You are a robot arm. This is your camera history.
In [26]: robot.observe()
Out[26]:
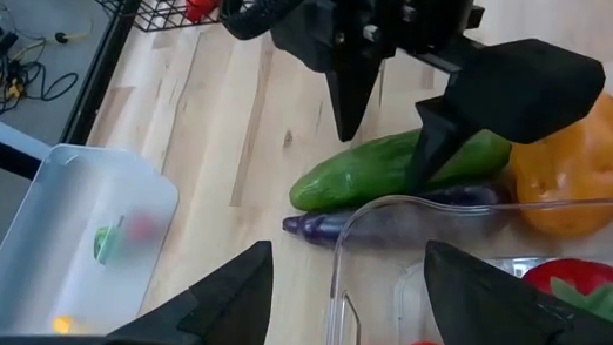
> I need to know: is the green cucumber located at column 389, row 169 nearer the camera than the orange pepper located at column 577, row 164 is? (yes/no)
No.
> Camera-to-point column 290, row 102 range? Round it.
Roughly 0.37m from the viewpoint.
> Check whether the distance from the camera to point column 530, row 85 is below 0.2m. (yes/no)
Yes.
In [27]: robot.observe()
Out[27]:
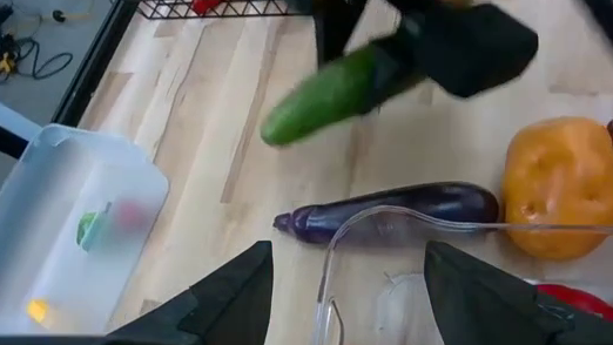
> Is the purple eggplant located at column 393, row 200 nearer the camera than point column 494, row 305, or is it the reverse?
Point column 494, row 305 is closer.
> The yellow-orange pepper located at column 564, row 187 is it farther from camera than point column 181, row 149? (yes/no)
No.
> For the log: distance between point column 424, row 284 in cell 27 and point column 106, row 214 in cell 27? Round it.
That's roughly 0.30m.
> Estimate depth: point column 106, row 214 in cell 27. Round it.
The camera is 0.37m from point column 106, row 214 in cell 27.
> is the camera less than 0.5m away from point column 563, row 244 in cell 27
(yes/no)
Yes.
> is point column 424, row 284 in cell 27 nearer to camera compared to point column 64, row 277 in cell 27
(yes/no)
Yes.
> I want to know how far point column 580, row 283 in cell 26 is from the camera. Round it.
Around 0.18m.
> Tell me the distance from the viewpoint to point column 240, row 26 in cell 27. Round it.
Looks like 0.45m.
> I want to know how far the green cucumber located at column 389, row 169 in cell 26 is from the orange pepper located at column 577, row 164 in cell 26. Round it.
The distance is about 0.11m.
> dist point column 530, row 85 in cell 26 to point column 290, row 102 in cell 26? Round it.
~0.25m
